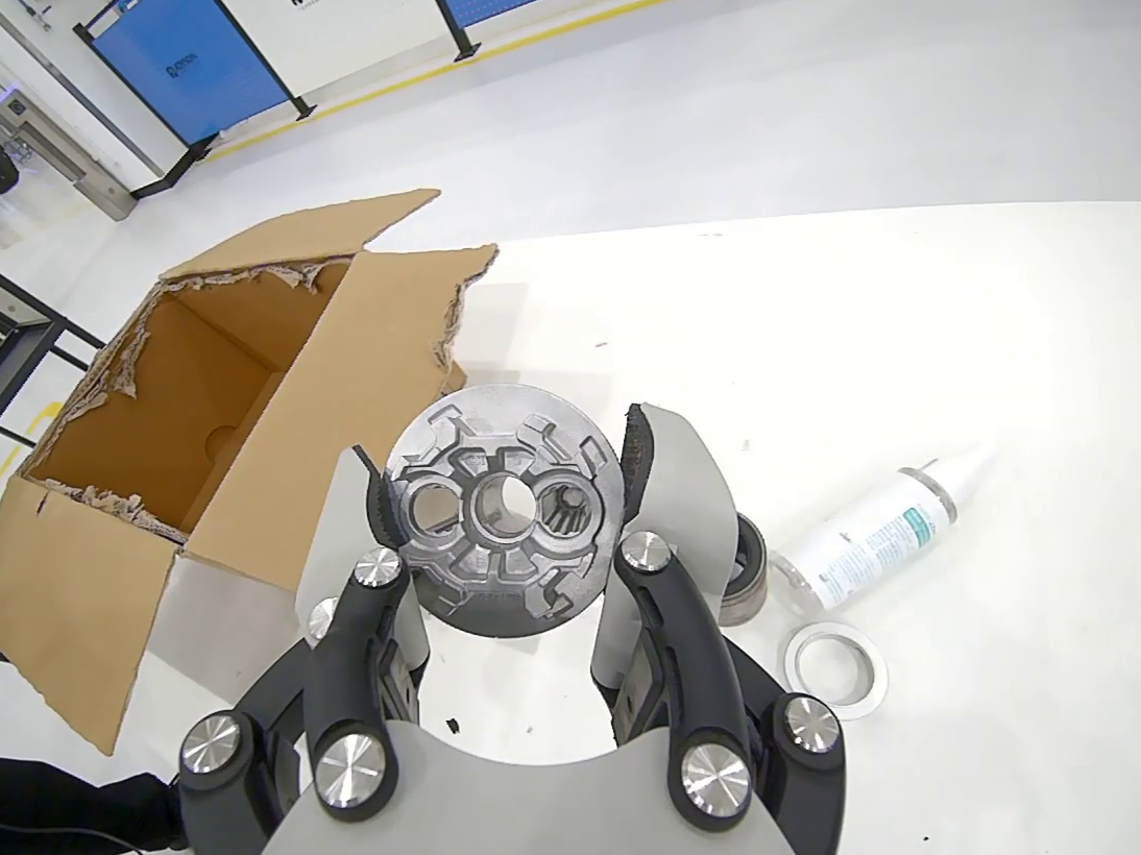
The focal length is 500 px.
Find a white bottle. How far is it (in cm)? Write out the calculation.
Location: (869, 540)
Edge pixels: (867, 493), (910, 559)
Apparent size = √((910 - 867)² + (559 - 493)²) = 79 px
Real size ≈ 4.0 cm
Depth = focal length × real size / apparent size = 500 × 4.0 / 79 = 25.3 cm
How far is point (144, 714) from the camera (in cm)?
45.6
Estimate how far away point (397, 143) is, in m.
2.575
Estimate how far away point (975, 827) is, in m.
0.215
